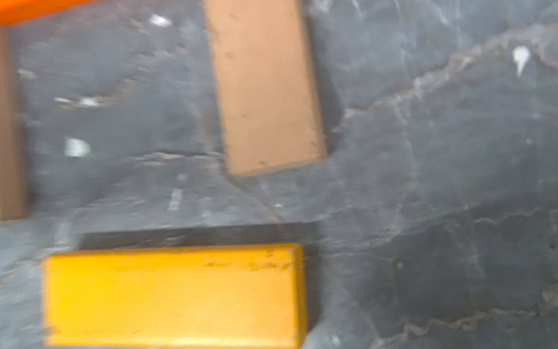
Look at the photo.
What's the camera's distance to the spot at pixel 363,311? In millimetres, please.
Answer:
137
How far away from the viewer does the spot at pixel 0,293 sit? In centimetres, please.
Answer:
17.7
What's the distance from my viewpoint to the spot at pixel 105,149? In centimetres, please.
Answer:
16.7
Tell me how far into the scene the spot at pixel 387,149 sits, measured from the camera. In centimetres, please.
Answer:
13.8
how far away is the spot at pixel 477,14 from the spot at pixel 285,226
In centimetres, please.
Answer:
8.8
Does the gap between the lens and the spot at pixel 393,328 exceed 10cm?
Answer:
yes
